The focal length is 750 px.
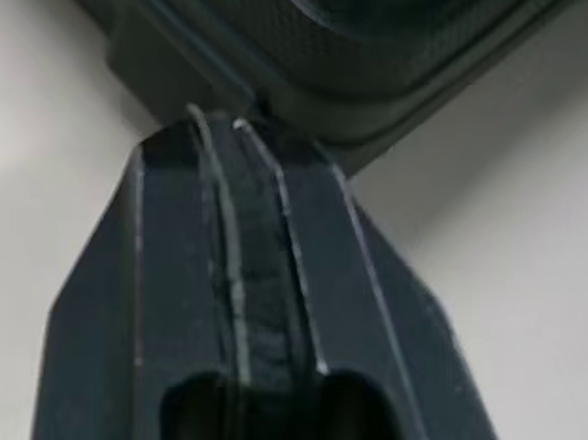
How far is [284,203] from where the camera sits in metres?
0.069

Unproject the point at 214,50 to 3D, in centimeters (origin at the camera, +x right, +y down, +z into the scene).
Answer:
(-1.3, -2.7, 11.8)

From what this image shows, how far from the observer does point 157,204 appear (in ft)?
0.217

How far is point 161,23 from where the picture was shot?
0.122 metres

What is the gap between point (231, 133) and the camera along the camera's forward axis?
3.09 inches

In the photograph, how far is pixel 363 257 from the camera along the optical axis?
67mm

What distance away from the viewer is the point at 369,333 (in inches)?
2.40

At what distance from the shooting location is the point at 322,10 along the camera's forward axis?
9.9 cm

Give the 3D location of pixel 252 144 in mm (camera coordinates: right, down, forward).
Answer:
(-4, -8, 76)

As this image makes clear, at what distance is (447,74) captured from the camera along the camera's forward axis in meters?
0.130

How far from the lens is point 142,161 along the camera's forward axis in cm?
7.2

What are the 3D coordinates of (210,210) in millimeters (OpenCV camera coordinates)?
(-8, -1, 67)
